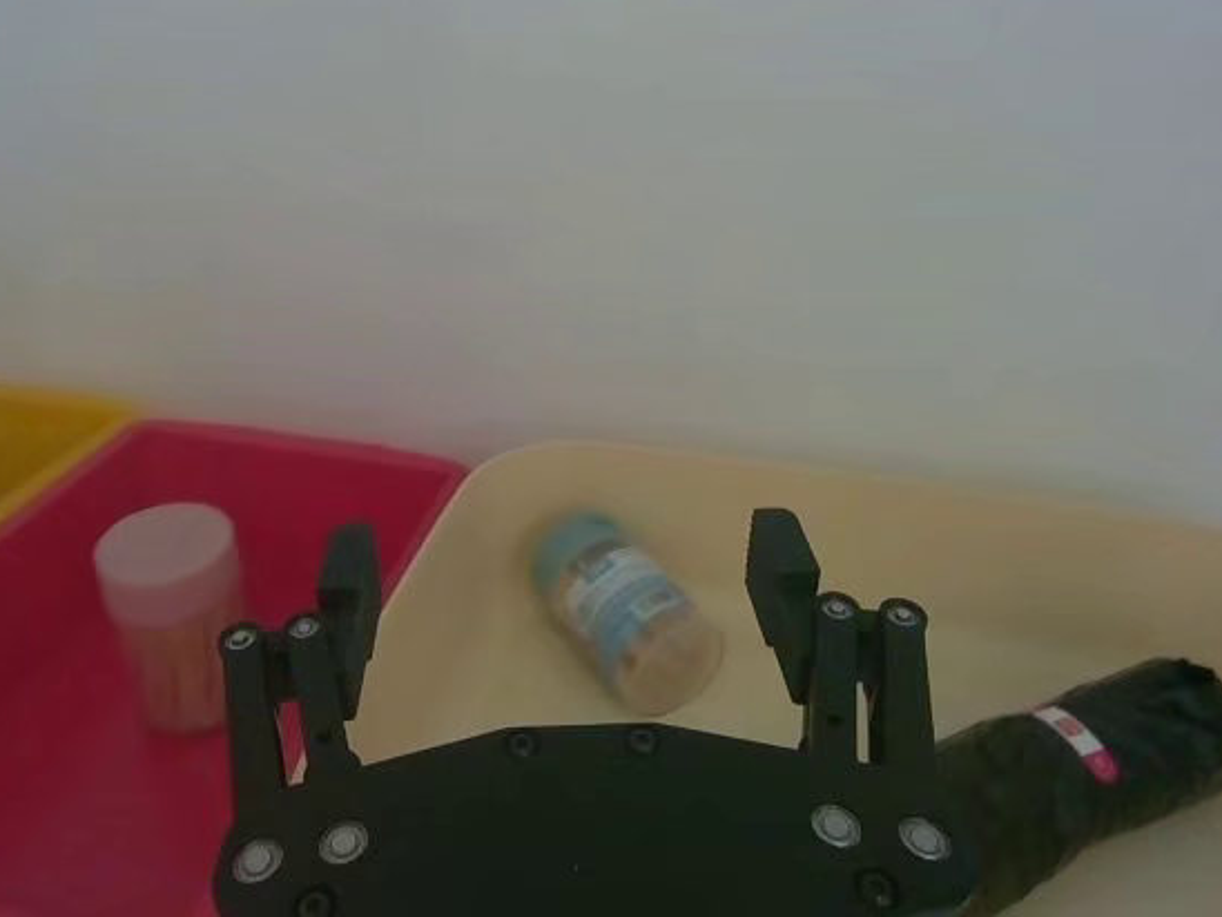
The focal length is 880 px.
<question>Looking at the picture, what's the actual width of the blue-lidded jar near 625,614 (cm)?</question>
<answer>The blue-lidded jar near 625,614 has a width of 4.8 cm.</answer>
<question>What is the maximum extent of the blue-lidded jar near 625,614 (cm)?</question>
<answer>At its longest, the blue-lidded jar near 625,614 measures roughly 9.7 cm.</answer>
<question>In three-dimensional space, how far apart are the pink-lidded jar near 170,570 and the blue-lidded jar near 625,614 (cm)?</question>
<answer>Measured in 3D, the distance from the pink-lidded jar near 170,570 to the blue-lidded jar near 625,614 is 17.8 cm.</answer>
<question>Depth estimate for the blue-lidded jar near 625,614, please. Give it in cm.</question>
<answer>In camera coordinates, the blue-lidded jar near 625,614 has a depth of 36.2 cm.</answer>
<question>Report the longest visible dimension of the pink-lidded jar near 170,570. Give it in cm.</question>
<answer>The real-world length of the pink-lidded jar near 170,570 comes to approximately 8.9 cm.</answer>
